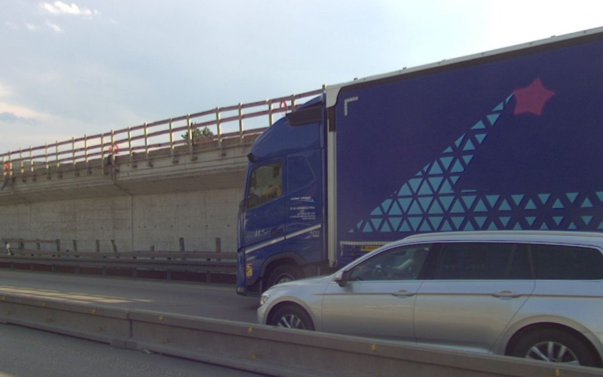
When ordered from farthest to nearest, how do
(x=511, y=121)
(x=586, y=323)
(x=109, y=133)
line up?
(x=109, y=133) → (x=511, y=121) → (x=586, y=323)

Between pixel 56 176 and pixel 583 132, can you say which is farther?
pixel 56 176

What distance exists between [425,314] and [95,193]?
78.8 feet

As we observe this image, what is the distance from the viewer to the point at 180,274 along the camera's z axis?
1930 cm

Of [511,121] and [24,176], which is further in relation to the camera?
[24,176]

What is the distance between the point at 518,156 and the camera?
8.06 metres

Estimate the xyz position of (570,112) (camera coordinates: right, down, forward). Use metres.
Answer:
(3.49, -0.95, 7.73)

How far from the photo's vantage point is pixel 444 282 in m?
5.36

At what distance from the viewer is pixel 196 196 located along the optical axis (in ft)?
75.6

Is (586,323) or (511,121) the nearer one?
(586,323)

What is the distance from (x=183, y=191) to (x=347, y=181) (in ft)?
48.8

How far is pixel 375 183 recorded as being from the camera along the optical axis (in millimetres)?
9376

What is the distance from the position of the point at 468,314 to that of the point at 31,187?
95.8 feet

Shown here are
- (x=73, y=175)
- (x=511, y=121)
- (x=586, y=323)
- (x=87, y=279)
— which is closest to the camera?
(x=586, y=323)

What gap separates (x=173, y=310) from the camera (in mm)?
10850

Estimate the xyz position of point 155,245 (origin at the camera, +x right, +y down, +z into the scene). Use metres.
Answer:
(-6.58, 2.45, 24.64)

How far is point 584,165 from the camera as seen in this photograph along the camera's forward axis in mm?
7589

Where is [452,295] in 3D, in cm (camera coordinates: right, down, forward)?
(140, 97, 531)

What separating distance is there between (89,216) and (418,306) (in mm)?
25417

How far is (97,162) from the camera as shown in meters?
25.6

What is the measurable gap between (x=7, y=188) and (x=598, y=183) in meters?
31.5

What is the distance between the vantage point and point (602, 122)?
7.51m

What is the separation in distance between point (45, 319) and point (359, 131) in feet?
19.4
